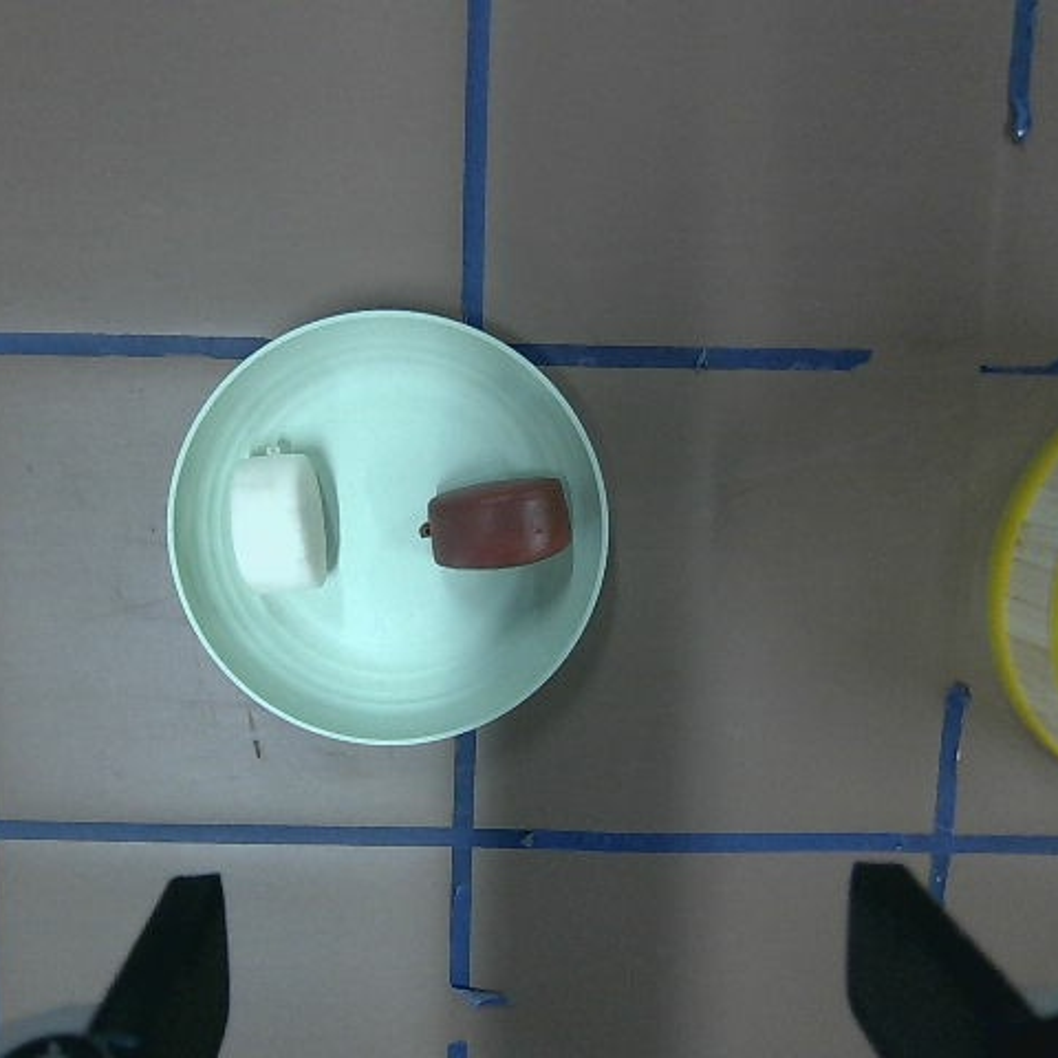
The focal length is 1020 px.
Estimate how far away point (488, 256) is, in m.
0.469
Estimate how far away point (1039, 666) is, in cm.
44.0
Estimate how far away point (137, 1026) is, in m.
0.111
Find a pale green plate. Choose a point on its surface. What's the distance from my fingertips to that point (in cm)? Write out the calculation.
Where the fingertips would meet: pixel (530, 899), depth ≈ 16.0 cm
Pale green plate: pixel (408, 406), depth ≈ 47.3 cm
Ahead = object depth − fingertip depth = 47.3 − 16.0 = 31.3 cm
Right of the fingertips ≈ -3.2 cm
Down from the fingertips ≈ -11.6 cm
Distance = √(ahead² + right² + down²) = √(31.3² + (-3.2)² + (-11.6)²) = 33.5 cm
